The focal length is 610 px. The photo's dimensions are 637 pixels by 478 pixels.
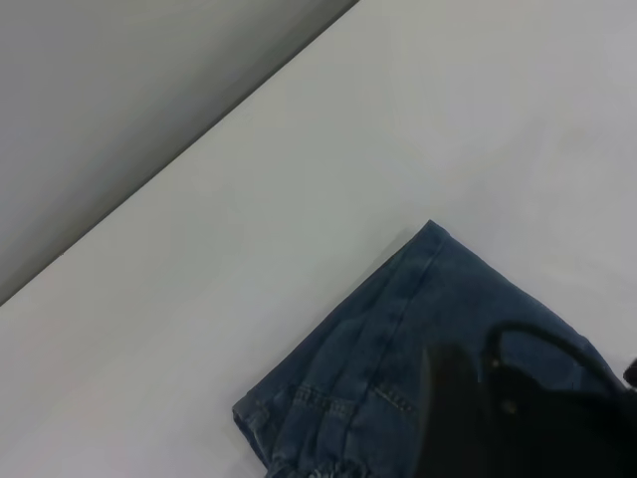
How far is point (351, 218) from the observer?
18.98 inches

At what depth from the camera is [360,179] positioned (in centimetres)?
49.7

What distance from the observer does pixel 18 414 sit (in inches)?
17.90

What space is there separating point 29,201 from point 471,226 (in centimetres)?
35.9

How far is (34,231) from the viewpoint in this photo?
1.758 ft

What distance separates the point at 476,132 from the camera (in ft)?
1.630

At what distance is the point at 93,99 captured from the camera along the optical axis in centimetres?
48.4

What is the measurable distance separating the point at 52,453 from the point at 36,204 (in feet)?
0.671

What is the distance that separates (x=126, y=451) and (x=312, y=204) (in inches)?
8.97

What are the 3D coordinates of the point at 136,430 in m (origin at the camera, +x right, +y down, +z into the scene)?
(-0.134, 0.132, 0.436)

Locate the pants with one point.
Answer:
[398,349]

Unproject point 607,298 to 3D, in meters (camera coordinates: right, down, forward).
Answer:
(0.196, 0.037, 0.428)

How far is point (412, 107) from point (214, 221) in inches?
7.61

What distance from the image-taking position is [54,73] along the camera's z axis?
0.442 metres

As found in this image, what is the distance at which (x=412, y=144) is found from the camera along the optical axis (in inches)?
19.77
